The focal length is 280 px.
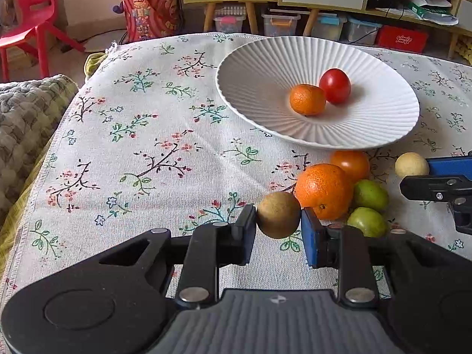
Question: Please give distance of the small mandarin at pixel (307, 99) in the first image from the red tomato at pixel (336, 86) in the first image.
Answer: 4.5 centimeters.

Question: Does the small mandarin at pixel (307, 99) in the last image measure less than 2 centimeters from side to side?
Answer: No.

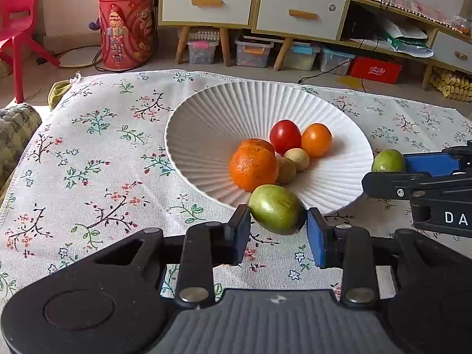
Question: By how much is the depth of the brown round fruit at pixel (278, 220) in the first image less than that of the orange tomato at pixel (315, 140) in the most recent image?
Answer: 14.2 centimeters.

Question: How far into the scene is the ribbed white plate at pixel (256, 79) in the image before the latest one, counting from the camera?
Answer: 29.5 centimeters.

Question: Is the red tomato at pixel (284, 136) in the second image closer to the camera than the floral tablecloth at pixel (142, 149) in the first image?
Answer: No.

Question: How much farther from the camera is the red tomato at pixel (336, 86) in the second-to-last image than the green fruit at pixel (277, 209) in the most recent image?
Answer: 14.3 centimeters.

